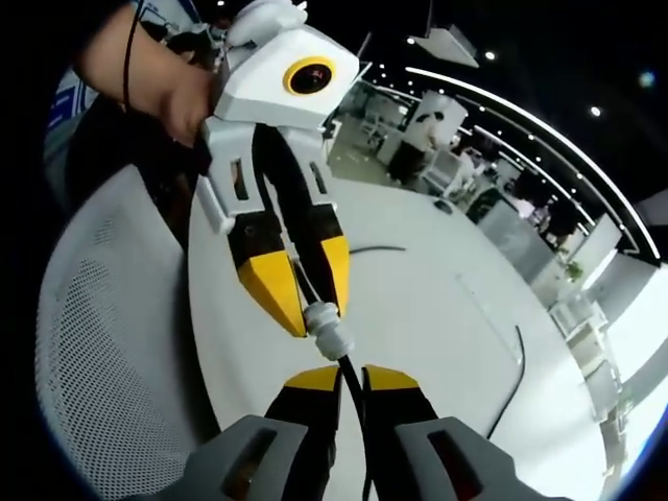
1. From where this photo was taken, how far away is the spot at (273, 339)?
0.252 meters
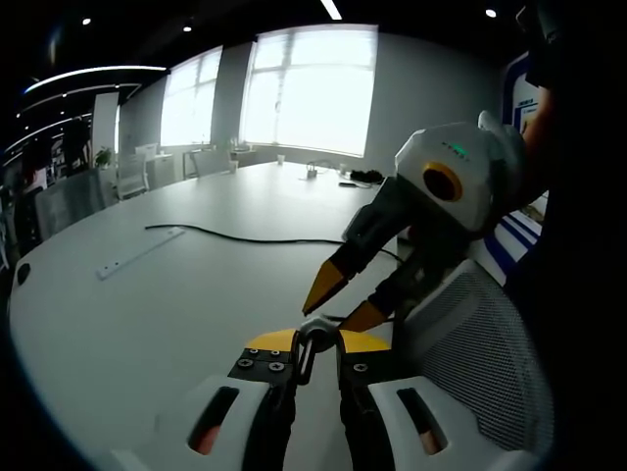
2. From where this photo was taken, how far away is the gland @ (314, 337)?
0.108 meters
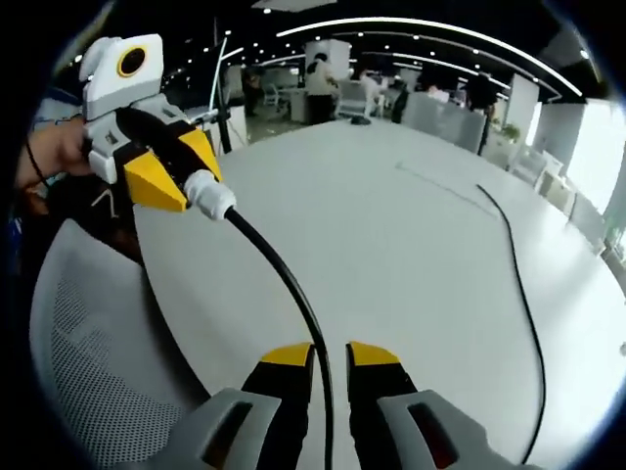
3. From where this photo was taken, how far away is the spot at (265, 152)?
0.553 meters
